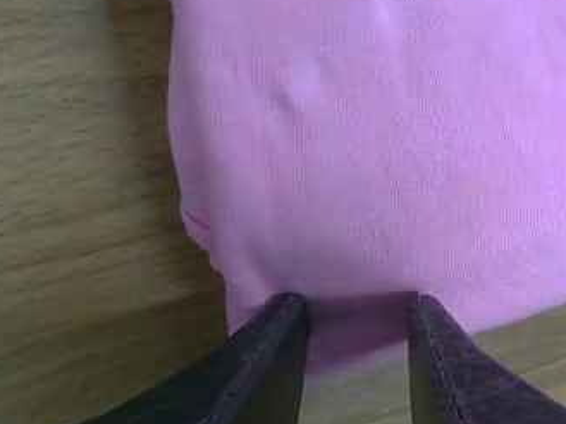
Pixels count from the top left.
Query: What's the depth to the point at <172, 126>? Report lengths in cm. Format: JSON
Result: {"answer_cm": 13.9}
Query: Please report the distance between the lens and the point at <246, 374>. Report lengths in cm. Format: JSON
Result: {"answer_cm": 9.6}
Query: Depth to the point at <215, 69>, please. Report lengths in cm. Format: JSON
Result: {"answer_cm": 12.9}
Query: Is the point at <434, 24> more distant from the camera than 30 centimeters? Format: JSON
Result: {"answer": false}
